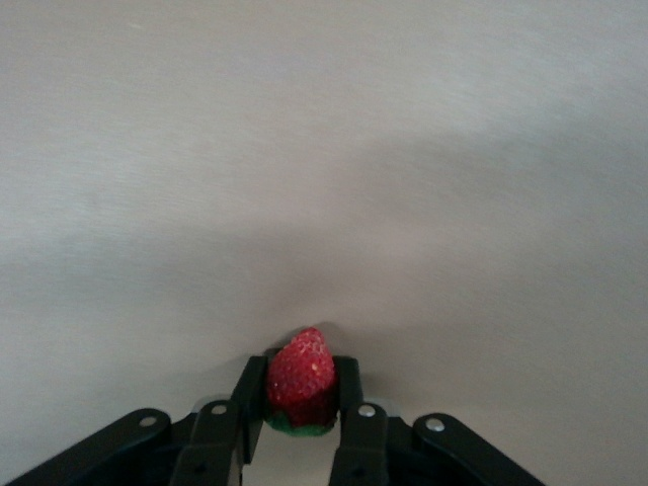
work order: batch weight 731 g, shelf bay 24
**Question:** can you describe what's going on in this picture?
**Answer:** a black gripper at the bottom of the view is holding a red strawberry between its two fingers, with the green end facing down toward the camera's lower edge. behind it is a plain, pale greyish-beige surface with some soft shadows.

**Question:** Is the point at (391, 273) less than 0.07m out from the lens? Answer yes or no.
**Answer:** no

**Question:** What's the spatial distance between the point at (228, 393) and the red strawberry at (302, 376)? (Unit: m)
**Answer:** 0.046

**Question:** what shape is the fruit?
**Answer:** roughly conical with a rounded tip

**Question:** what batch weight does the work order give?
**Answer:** the work order gives a batch weight of 731 g.

